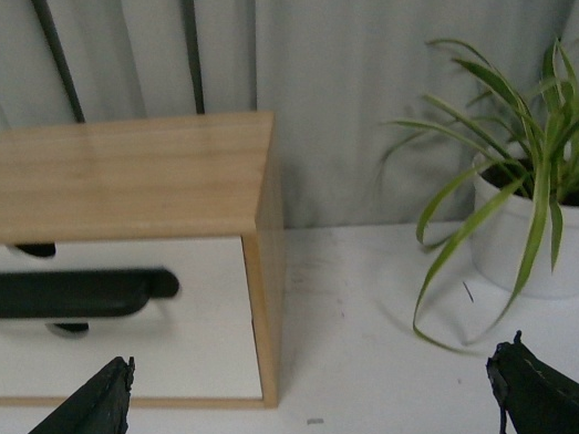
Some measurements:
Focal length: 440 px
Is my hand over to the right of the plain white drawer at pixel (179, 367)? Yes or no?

Yes.

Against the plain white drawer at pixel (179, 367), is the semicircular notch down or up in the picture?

Up.

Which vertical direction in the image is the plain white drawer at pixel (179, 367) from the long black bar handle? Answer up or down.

Down.

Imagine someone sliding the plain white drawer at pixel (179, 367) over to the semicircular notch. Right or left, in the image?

Left.

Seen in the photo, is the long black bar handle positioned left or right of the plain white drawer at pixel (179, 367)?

Left.

